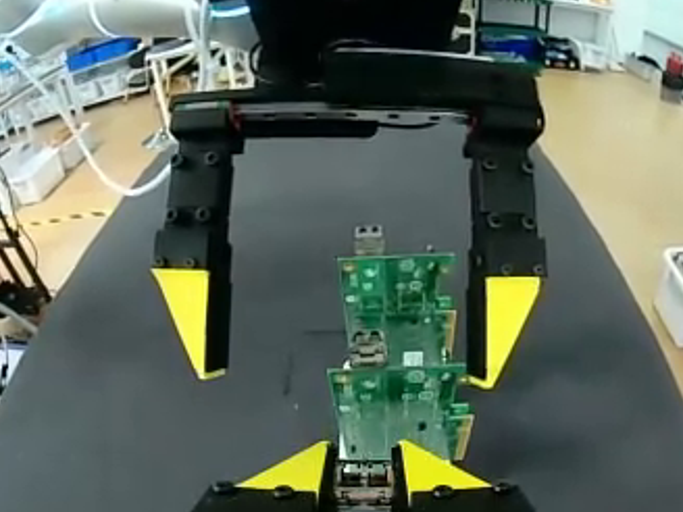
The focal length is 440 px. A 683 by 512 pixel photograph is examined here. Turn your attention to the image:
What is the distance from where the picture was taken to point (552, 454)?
27.0cm

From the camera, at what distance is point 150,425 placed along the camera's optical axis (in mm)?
336

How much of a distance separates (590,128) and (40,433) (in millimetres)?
3030

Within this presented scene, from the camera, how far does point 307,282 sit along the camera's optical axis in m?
0.455

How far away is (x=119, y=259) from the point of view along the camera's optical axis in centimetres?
54.2

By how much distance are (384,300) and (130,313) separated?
332 mm

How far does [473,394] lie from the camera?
1.066 feet

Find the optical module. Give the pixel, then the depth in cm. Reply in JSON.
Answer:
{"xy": [363, 504], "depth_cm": 9.7}

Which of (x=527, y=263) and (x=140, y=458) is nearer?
(x=527, y=263)

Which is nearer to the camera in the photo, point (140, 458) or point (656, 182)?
point (140, 458)

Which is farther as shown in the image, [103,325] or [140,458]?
[103,325]

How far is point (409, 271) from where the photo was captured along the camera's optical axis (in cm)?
24.1

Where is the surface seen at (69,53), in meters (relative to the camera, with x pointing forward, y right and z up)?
(3.646, -2.901, 2.178)

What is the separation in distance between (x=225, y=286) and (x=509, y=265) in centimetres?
9.6

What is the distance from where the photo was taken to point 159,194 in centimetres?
66.4

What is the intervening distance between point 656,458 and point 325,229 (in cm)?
42.2

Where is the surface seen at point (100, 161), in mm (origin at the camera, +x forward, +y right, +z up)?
(2817, -1754, 710)

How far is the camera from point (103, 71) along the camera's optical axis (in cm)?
378.7
